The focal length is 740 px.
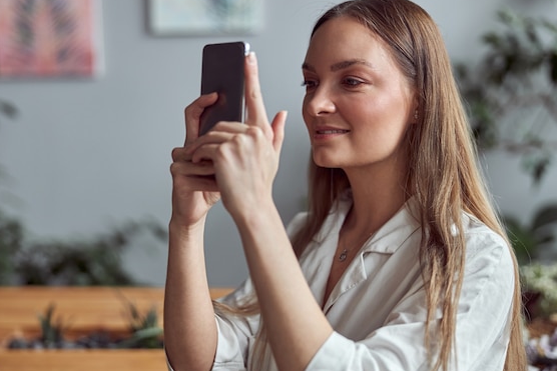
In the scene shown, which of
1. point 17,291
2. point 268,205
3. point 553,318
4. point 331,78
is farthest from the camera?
point 17,291

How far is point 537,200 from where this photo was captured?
166 inches

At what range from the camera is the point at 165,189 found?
175 inches

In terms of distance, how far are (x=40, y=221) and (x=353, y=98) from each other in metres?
3.70

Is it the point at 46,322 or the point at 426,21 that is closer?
the point at 426,21

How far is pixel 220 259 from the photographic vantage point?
14.5ft

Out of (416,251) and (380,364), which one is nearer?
(380,364)

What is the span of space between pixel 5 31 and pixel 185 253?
3.60 meters

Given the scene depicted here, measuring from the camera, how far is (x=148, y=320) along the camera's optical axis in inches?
97.0

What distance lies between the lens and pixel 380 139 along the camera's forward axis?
125 cm

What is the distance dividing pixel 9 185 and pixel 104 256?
30.7 inches

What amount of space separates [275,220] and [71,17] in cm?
373

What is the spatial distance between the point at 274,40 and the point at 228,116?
10.8 feet

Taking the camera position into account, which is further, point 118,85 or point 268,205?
point 118,85

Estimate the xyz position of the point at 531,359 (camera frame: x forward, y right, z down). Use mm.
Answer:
(1830, 622, 429)

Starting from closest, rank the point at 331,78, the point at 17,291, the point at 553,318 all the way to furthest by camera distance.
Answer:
the point at 331,78 < the point at 553,318 < the point at 17,291

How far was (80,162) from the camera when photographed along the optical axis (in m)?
4.48

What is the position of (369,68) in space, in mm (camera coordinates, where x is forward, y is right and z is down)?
(1224, 149, -192)

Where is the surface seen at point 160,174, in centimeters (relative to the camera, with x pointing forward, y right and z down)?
(443, -70, -7)

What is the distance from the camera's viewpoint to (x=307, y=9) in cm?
433

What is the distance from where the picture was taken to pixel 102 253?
4.32 meters

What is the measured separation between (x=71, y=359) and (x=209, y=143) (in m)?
1.33

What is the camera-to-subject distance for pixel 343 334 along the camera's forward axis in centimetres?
127
